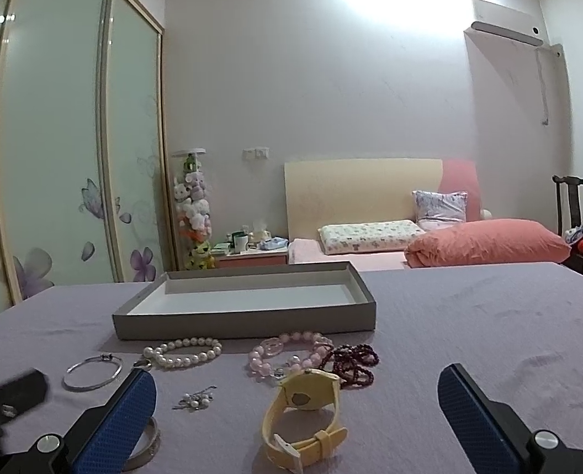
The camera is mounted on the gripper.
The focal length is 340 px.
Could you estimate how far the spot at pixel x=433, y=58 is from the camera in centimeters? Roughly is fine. 230 cm, roughly.
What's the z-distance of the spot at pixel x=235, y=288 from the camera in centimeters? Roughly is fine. Close to 57 cm.
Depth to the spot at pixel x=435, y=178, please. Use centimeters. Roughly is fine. Roughly 237 cm from the viewpoint.
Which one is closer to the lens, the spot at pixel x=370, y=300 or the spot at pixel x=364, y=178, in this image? The closer one is the spot at pixel x=370, y=300.
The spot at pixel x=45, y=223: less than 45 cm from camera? No
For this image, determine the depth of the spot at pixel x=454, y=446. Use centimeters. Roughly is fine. Estimated at 18 cm.
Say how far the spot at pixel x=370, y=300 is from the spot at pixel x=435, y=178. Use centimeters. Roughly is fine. About 226 cm apart.
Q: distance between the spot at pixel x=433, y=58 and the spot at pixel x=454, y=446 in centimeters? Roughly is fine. Roughly 284 cm in a straight line.
